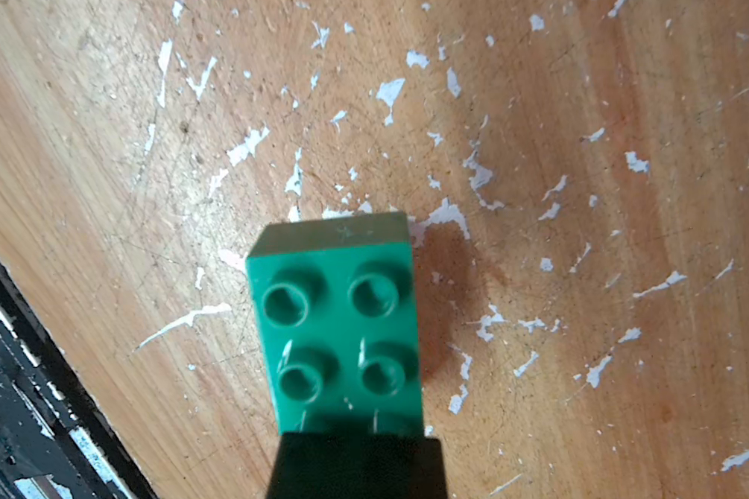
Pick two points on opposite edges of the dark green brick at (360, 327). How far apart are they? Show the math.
Physical size ≈ 3.0 cm
Opposite edges: (258, 335), (417, 323)
Size in pixels = √((417 − 258)² + (335 − 323)²) = 159 px
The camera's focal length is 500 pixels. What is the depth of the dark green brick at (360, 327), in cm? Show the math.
Distance = focal length × physical size / size in pixels = 500 × 3.0 / 159 = 9.4 cm
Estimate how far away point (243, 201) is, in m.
0.212
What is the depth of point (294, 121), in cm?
19.9
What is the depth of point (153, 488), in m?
0.273
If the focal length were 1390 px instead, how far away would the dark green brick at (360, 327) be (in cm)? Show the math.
Distance = focal length × physical size / size in pixels = 1390 × 3.0 / 159 = 26.2 cm
